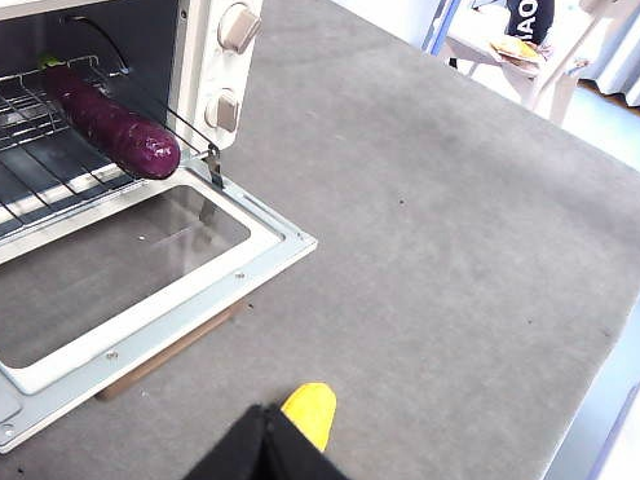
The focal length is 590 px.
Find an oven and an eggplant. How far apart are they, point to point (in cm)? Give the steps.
Oven: pixel (36, 269), depth ≈ 47.3 cm
Eggplant: pixel (137, 142), depth ≈ 42.4 cm
Gap in the image plane ≈ 12.7 cm
Depth gap = 47.3 - 42.4 = 4.9 cm
Total distance = sqrt(gap in the image plane^2 + depth gap^2) = sqrt(12.7^2 + 4.9^2) = 13.6 cm
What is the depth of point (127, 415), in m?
0.403
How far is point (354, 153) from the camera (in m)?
0.687
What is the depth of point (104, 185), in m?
0.493
